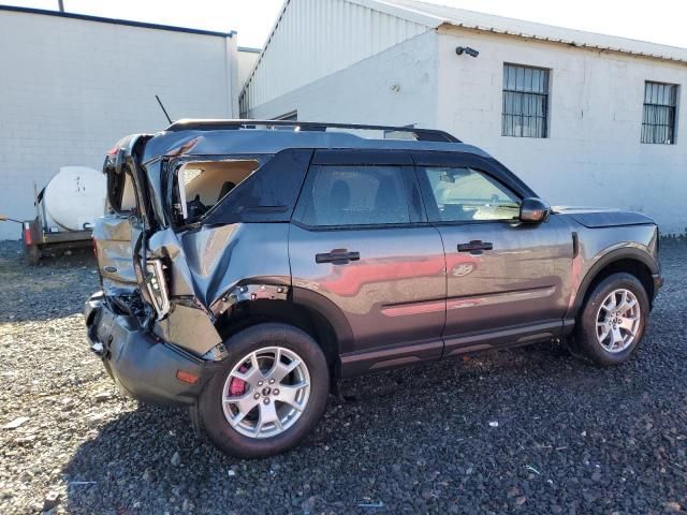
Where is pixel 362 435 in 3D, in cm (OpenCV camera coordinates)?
(12, 113, 335)

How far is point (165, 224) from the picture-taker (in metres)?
2.97

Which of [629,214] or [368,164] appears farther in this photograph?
[629,214]

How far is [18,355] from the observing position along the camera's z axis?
15.9 feet

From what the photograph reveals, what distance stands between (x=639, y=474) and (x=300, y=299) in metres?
2.11

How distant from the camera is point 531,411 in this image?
3.63 m

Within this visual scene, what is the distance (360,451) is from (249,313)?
106cm

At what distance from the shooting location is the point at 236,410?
10.2 feet

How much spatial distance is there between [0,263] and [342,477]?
10252mm

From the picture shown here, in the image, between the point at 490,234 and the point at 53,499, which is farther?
the point at 490,234

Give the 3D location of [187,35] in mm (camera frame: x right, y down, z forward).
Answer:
(-4652, -6602, 15641)

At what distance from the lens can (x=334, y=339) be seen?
330 cm

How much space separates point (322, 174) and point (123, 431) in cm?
210

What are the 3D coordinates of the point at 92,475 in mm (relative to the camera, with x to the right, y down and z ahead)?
(-1395, 1215, 2922)

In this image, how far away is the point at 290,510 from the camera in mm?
2645

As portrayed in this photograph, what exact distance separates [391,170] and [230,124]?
1089mm

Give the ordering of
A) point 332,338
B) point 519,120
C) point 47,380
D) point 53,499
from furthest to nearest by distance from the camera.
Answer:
point 519,120
point 47,380
point 332,338
point 53,499

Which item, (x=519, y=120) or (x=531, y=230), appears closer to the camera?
(x=531, y=230)

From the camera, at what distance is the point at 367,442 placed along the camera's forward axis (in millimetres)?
3254

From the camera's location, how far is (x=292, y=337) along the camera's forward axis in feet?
10.1

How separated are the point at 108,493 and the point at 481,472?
2.02 m

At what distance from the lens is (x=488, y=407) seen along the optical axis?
370 cm

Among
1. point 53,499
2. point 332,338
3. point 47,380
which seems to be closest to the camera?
point 53,499
